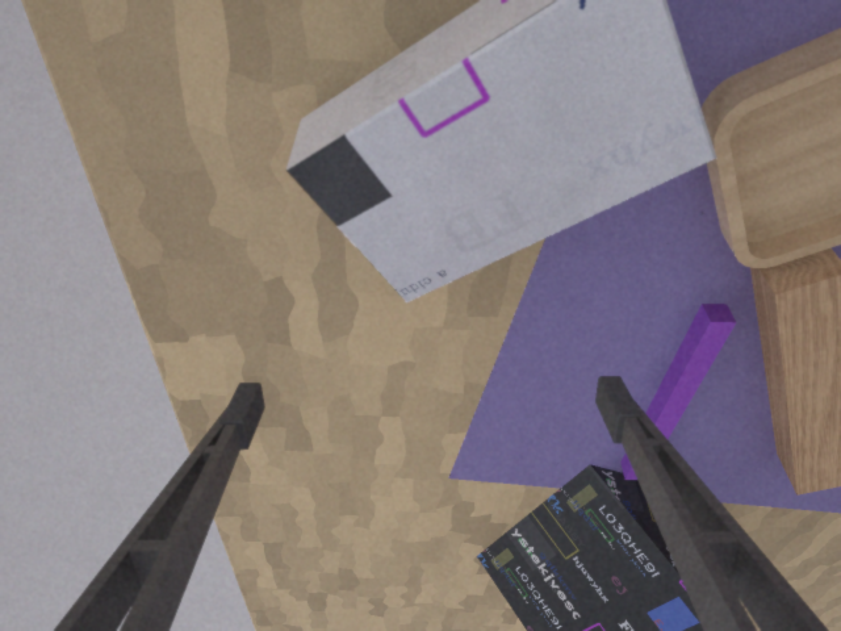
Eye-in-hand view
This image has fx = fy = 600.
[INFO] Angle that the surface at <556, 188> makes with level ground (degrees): 0
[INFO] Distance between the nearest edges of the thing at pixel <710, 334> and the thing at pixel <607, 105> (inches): 3
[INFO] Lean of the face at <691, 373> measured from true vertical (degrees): 89
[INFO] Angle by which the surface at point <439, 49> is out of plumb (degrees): 0
